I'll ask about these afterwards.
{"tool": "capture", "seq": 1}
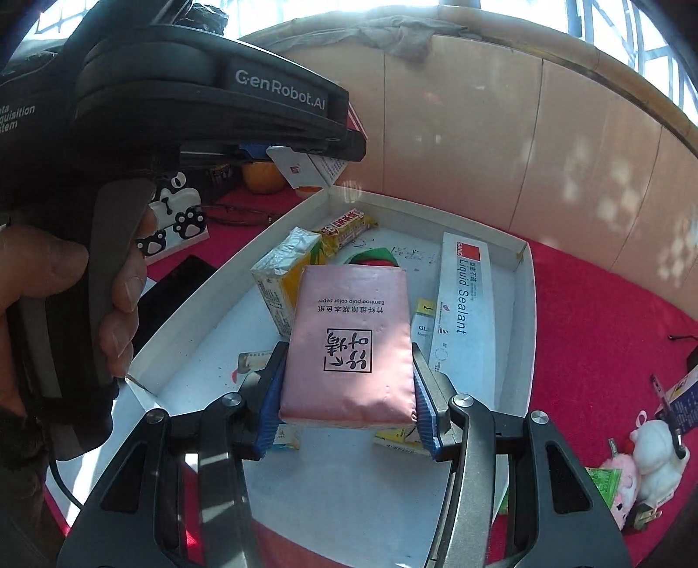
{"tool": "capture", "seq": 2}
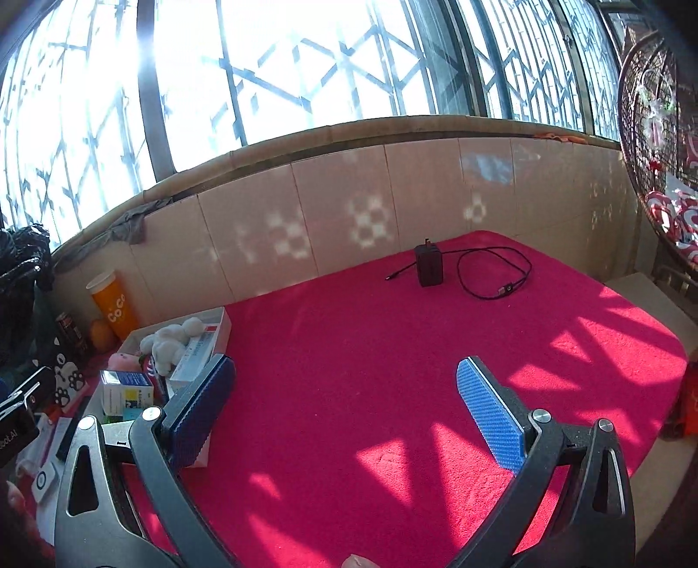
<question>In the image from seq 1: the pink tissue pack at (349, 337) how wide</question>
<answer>Approximately 47 millimetres</answer>
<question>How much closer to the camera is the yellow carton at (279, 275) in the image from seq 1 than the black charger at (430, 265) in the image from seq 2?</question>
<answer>283 millimetres</answer>
